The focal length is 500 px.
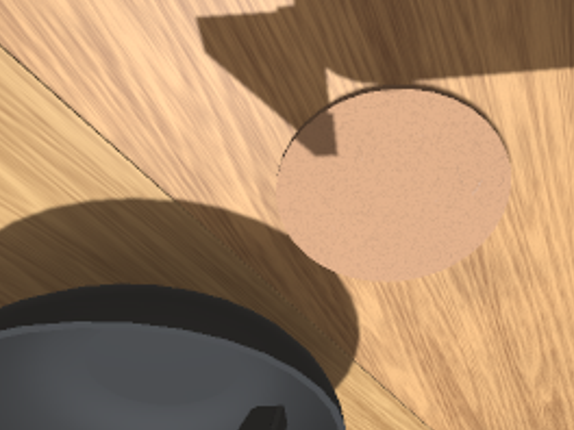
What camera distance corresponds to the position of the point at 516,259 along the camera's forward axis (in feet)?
0.702

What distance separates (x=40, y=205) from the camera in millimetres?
214

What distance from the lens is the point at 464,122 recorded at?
0.170 m

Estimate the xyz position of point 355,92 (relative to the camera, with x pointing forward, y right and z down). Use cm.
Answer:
(17.2, 2.7, -4.3)

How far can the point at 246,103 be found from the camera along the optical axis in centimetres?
18.0

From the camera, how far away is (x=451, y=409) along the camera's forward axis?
0.953 ft

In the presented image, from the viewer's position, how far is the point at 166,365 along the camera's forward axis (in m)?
0.263

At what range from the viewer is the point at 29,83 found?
0.603ft

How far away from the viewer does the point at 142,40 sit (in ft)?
0.562
